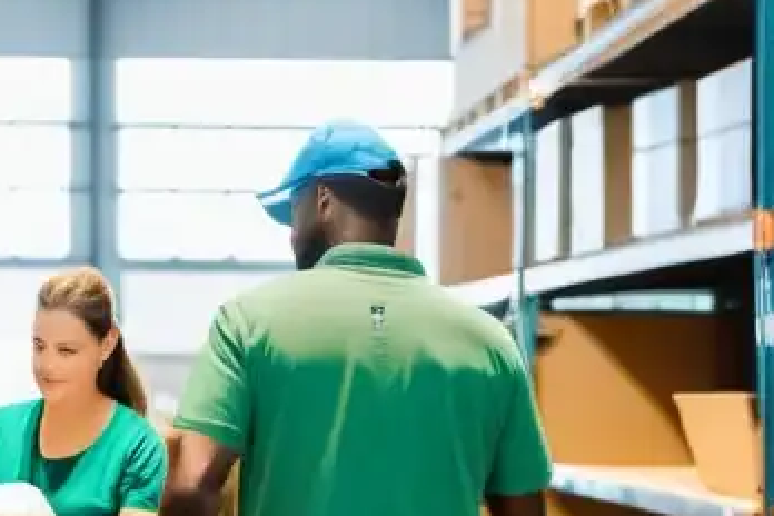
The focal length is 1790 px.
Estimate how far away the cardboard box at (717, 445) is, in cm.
464.8
